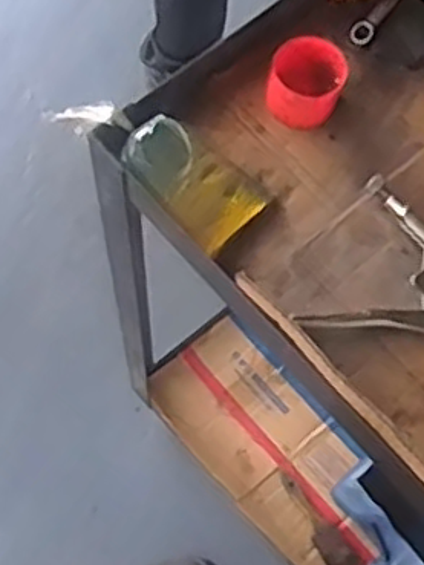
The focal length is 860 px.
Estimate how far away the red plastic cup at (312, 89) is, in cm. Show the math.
Endpoints: (307, 35), (307, 130)
True size ≈ 8.7 cm
Size in the image = 130 - 35 = 95 px
Distance = focal length · true size / size in the image = 860 · 8.7 / 95 = 78.8 cm
